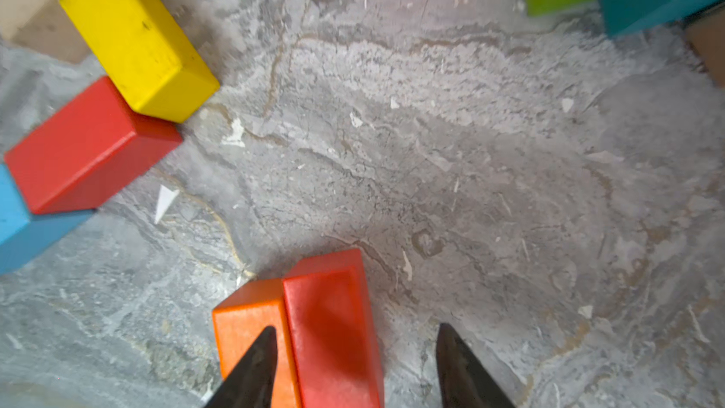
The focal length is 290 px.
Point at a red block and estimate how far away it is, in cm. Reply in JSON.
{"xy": [97, 143], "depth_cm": 11.9}
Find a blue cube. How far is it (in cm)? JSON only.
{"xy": [17, 232], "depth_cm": 12.6}
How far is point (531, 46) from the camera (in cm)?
13.0
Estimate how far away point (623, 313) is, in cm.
12.8
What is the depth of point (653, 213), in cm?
12.6
